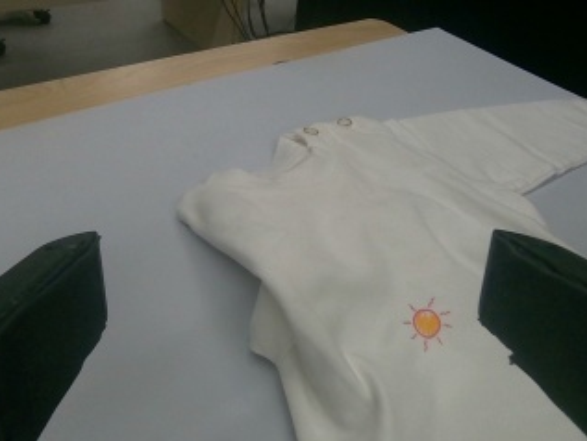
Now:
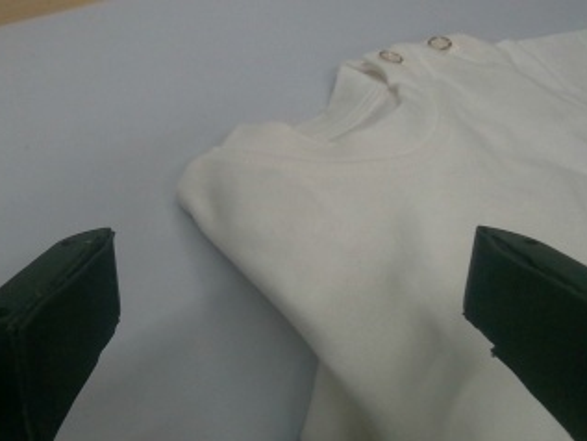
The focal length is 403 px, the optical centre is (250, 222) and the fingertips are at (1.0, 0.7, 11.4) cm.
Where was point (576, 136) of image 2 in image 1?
[426, 176]
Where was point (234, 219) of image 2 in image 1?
[211, 218]
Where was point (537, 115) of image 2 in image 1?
[402, 164]
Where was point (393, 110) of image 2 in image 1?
[308, 161]
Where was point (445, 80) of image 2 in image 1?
[345, 144]
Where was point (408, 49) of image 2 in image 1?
[323, 126]
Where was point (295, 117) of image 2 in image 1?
[250, 168]
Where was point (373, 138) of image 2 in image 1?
[294, 177]
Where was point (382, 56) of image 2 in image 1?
[305, 131]
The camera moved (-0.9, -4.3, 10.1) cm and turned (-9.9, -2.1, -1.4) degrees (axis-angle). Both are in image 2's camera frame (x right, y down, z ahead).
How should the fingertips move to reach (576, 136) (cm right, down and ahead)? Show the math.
In image 1: (426, 176)
Lens distortion: small
Corrected for the turn = (426, 176) rotated by (9.9, 2.1, 1.4) degrees = (453, 107)
Parallax in x = 453 − 576 = -123 px
Pixels from centre = 453 − 250 = 203 px
Depth = (focal length × move right − pixels from centre × move ahead) ÷ parallax = (403 × (-0.9) − 203 × 10.1) ÷ (-123) = (-362.7 − 2050.3) ÷ (-123) = -2413 ÷ (-123) = 19.6 cm
Right of the camera ≈ 16.1 cm
Down from the camera ≈ -4.3 cm
Offset = (right, down, depth) − fingertips = (16.1, -4.3, 19.6) − (1.0, 0.7, 11.4) = (15.1, -5.0, 8.2) cm
Between the fingers? no
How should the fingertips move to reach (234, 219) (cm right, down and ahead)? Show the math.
In image 1: (211, 218)
Lens distortion: small
Corrected for the turn = (211, 218) rotated by (9.9, 2.1, 1.4) degrees = (226, 147)
Parallax in y = 147 − 219 = -72 px
Pixels from centre = 147 − 222 = -75 px
Depth = (focal length × move down − pixels from centre × move ahead) ÷ parallax = (403 × (-4.3) − (-75) × 10.1) ÷ (-72) = (-1732.9 − (-757.5)) ÷ (-72) = -975.4 ÷ (-72) = 13.5 cm
Right of the camera = (x − centre x) × depth ÷ focal length = (234 − 250) × 13.5 ÷ 403 = -0.5 cm
Down from the camera = (y − centre y) × depth ÷ focal length = (219 − 222) × 13.5 ÷ 403 = -0.1 cm
Offset = (right, down, depth) − fingertips = (-0.5, -0.1, 13.5) − (1.0, 0.7, 11.4) = (-1.5, -0.8, 2.1) cm
Between the fingers? no
